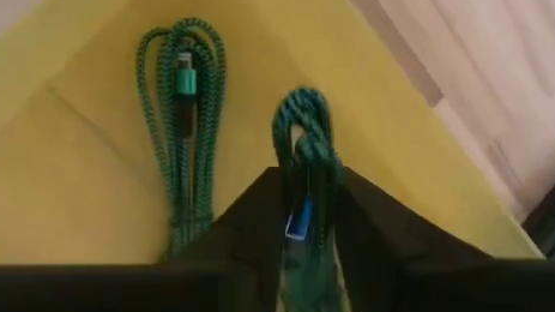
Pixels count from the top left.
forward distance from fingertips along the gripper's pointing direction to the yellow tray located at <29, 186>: 4.8 centimetres
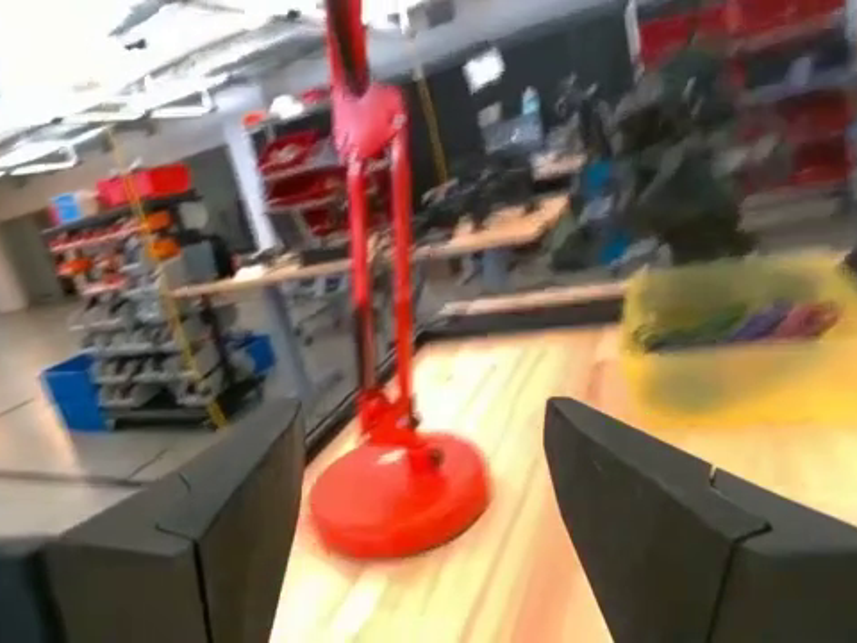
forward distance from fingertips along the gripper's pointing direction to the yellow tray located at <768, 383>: 29.7 centimetres
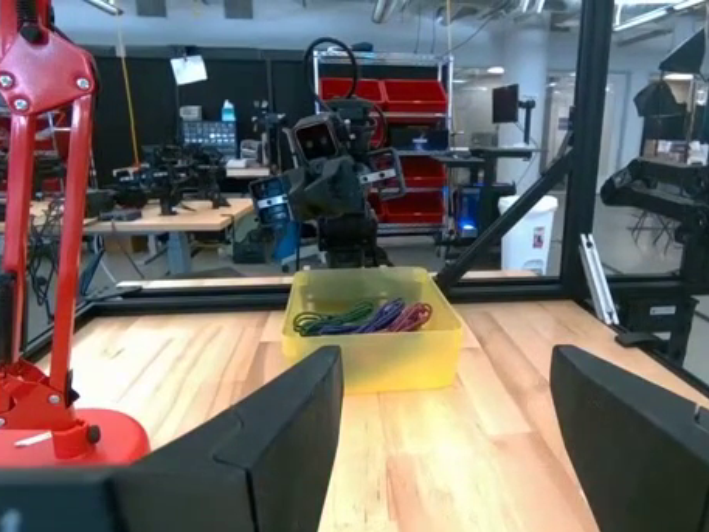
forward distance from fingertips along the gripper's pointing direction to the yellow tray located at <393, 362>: 35.5 centimetres
